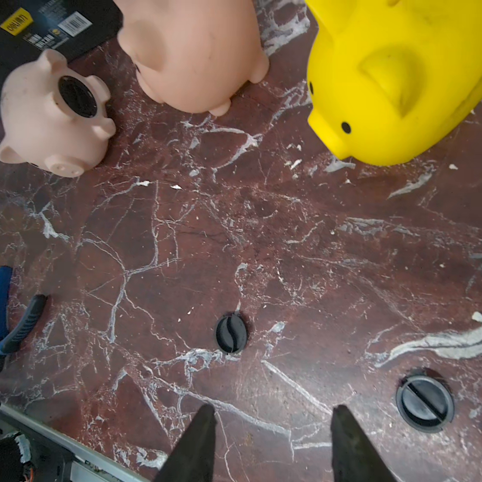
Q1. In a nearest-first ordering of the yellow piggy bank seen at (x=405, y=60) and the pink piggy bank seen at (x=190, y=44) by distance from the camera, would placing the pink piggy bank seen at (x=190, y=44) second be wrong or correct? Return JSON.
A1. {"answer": "correct"}

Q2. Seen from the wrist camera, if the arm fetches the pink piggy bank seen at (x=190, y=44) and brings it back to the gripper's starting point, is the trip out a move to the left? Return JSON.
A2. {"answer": "yes"}

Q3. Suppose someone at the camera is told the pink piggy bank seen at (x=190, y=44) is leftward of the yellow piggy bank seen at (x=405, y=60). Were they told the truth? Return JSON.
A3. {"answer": "yes"}

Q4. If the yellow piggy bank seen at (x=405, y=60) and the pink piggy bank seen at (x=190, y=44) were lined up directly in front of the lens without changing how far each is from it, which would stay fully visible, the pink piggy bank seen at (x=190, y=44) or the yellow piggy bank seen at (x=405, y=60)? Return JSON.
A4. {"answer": "the yellow piggy bank"}

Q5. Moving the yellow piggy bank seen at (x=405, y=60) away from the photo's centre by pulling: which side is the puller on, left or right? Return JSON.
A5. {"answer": "right"}

